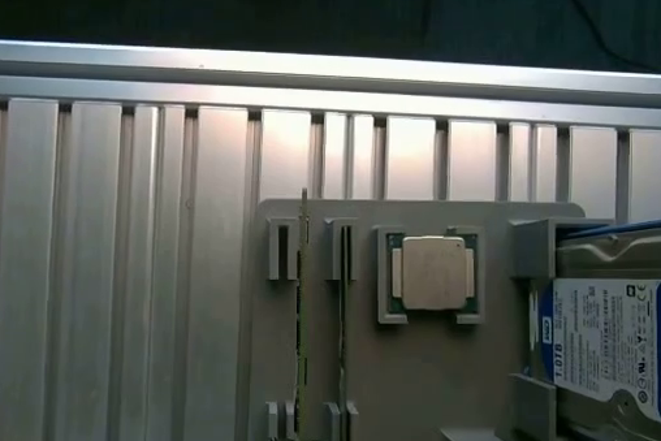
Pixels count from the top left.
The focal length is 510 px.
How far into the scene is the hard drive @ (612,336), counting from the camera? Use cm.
23.8

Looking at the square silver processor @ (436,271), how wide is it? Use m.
0.043

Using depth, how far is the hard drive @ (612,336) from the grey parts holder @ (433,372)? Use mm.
103

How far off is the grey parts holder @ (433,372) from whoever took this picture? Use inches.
12.4

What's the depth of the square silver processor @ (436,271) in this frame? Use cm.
30.2

